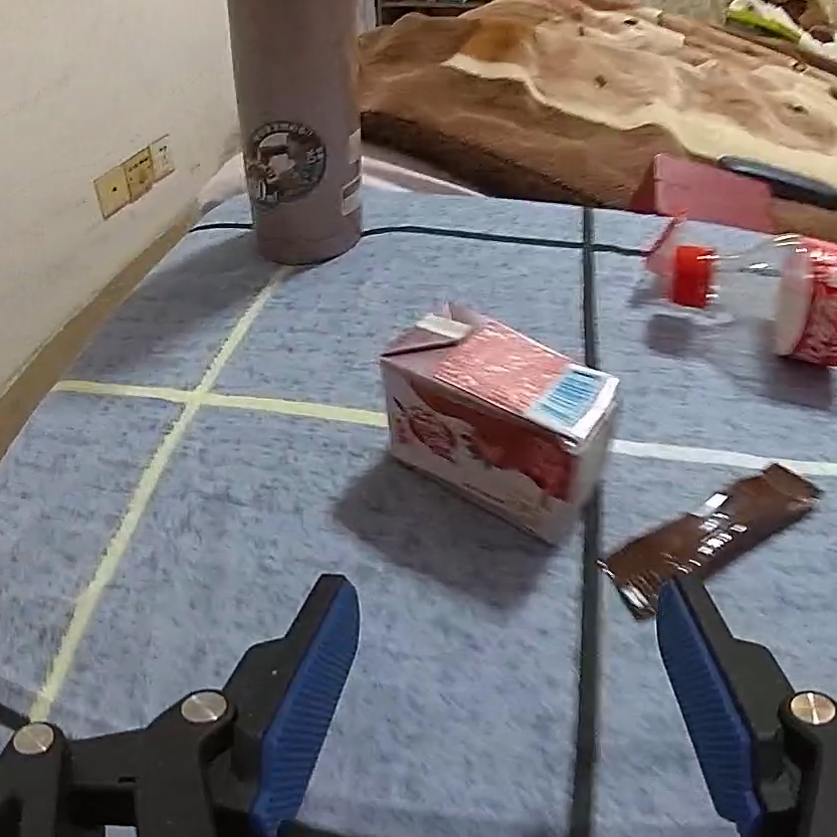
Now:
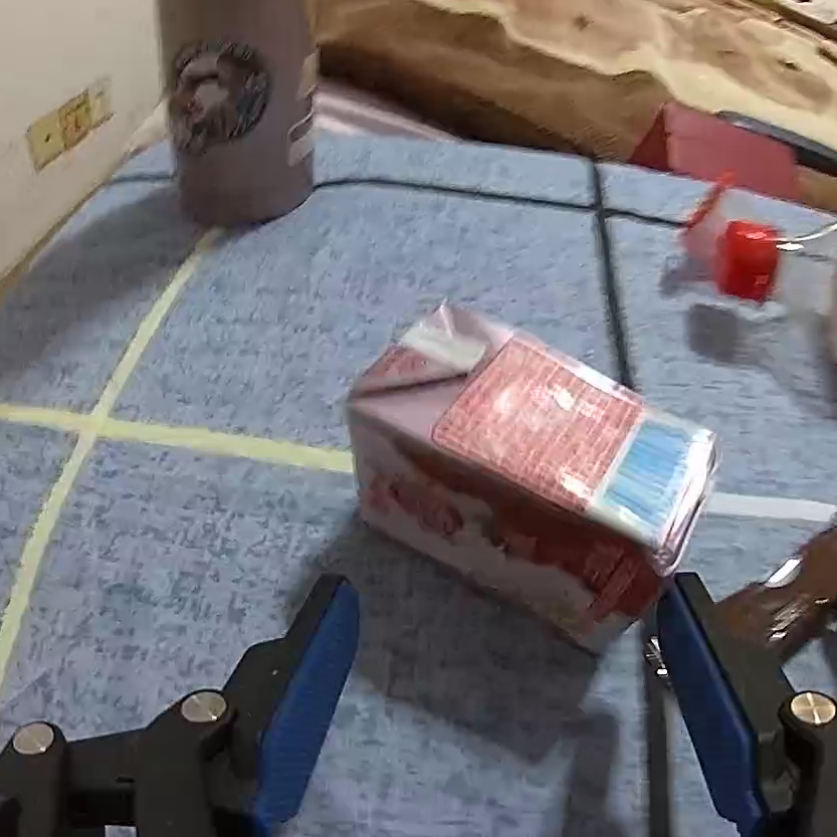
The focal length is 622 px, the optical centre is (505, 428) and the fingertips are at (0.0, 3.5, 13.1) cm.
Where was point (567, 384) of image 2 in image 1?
[523, 348]
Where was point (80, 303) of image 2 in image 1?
[180, 319]
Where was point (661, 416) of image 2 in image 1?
[580, 365]
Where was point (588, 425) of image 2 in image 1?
[533, 372]
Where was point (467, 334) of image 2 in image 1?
[461, 320]
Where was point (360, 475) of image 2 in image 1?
[390, 421]
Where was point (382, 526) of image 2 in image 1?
[405, 458]
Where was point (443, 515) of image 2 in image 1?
[443, 439]
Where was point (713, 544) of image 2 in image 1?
[648, 477]
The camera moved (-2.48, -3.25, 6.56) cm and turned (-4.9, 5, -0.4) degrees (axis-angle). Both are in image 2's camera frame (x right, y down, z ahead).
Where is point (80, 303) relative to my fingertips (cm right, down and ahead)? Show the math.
Match in image 1: (180, 319)
Lens distortion: too large to triangulate
Depth ~ 19.1 cm
Right of the camera ~ -16.0 cm
Down from the camera ~ -4.7 cm
Offset = (right, down, depth) - fingertips = (-16.0, -4.7, 19.1) - (0.0, 3.5, 13.1) = (-16.0, -8.2, 6.0) cm
Would closing now pinch that exact spot? no
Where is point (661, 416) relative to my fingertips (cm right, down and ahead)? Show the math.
Match in image 1: (580, 365)
Lens distortion: small
Corrected for the turn = (580, 365) rotated by (4.9, -5, 0.4) degrees = (527, 312)
Disparity in x = 527 - 661 = -134 px
Pixels from centre = 527 - 505 = 22 px
Depth = (focal length * move right - pixels from centre * move ahead) / disparity = (622 * (-2.48) - 22 * 6.56) / (-134) = (-1542.56 - 144.32) / (-134) = -1686.88 / (-134) = 12.6 cm
Right of the camera = (x - centre x) * depth / focal length = (661 - 505) * 12.6 / 622 = 3.2 cm
Down from the camera = (y - centre y) * depth / focal length = (416 - 428) * 12.6 / 622 = -0.2 cm
Offset = (right, down, depth) - fingertips = (3.2, -0.2, 12.6) - (0.0, 3.5, 13.1) = (3.2, -3.7, -0.5) cm
Would closing now pinch that exact spot? no
